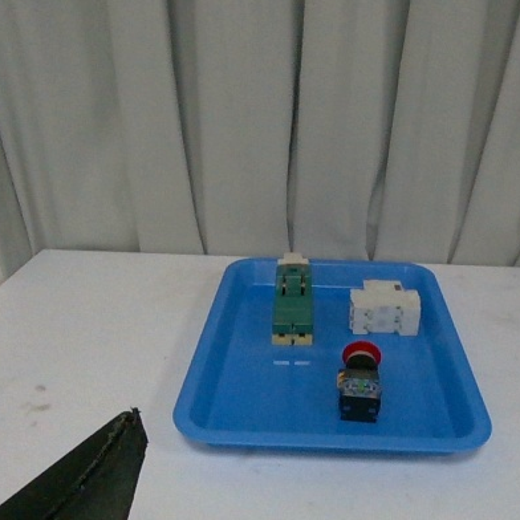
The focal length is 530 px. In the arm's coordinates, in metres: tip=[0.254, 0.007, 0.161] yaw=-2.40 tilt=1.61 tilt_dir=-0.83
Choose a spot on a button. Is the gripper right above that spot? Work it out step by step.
Button: at (360, 380)
Going straight down, the gripper lands: below the image
Error right in the image ≈ 0.047 m
Error up in the image ≈ 0.306 m
Image right, in the arm's axes = (cos(yaw), sin(yaw)) = (cos(-2.40), sin(-2.40)) = (-0.737, -0.675)
Image up, in the arm's axes = (-sin(yaw), cos(yaw)) = (0.675, -0.737)
Move = error right · image right + error up · image up = 0.047 · (-0.737, -0.675) + 0.306 · (0.675, -0.737) = (0.172, -0.257) m
New position = tip + move = (0.254, 0.007) + (0.172, -0.257) = (0.426, -0.250) m
Distance to move = √(0.172² + (-0.257)²) = 0.309 m
Lined up (within 0.02 m)? 0.309 ≥ 0.02, so no
